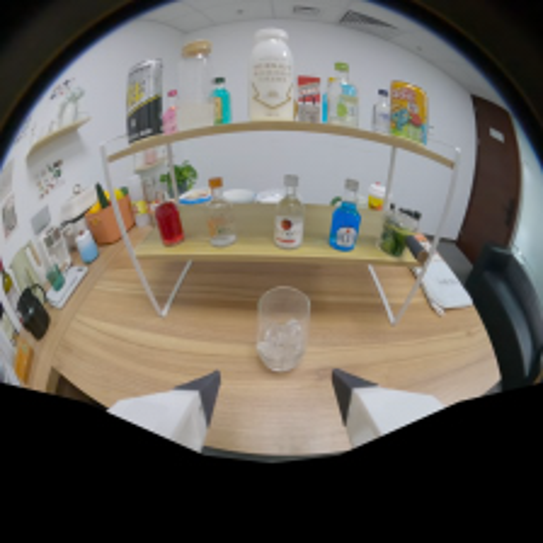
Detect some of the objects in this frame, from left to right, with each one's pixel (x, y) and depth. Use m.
red liquid bottle: [168, 221]; 0.280 m
green potted plant: [185, 175]; 1.264 m
clear liquor bottle: [221, 219]; 0.270 m
blue liquid bottle: [221, 98]; 0.243 m
two-tier wooden shelf: [255, 221]; 0.363 m
clear glass with ice: [284, 313]; 0.301 m
clear liquor bottle: [289, 212]; 0.255 m
blue liquid bottle: [345, 221]; 0.260 m

